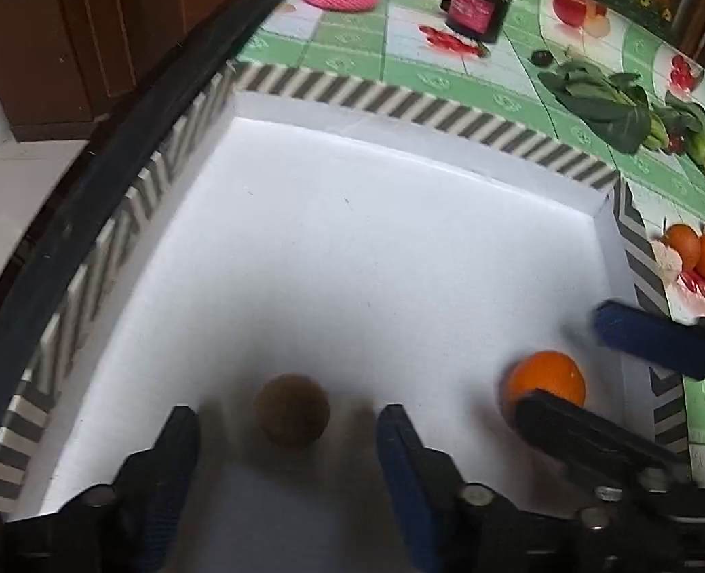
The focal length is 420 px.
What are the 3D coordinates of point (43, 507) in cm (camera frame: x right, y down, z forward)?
(-9.8, 7.3, 9.4)

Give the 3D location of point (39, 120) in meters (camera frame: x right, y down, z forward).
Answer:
(-1.094, -0.630, 1.108)

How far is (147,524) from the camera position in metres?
0.064

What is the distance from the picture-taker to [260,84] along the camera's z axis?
19.9cm

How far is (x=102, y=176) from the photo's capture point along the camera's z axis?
17.4 centimetres

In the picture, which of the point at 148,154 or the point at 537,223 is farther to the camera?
the point at 537,223

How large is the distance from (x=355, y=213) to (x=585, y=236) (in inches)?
5.31

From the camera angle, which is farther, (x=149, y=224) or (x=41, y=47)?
(x=41, y=47)

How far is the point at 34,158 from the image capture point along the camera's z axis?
114.3cm

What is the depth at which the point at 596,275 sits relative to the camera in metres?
0.196

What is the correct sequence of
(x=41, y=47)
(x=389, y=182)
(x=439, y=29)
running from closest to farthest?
(x=389, y=182) < (x=439, y=29) < (x=41, y=47)

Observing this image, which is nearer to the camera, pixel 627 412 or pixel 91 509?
pixel 91 509

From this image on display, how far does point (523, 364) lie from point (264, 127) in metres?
0.171

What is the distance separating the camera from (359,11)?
341 millimetres

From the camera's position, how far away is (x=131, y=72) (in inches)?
44.77

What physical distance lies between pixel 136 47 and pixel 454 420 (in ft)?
4.754

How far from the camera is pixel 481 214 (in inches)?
7.94

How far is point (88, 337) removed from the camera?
0.384ft

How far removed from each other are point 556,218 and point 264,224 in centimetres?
15.8

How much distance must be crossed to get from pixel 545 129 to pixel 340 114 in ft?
0.547

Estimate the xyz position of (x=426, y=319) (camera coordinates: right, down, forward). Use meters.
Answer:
(0.029, 0.013, 0.163)

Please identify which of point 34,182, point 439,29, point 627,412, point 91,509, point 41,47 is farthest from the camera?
point 34,182

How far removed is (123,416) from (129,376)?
1.5 cm
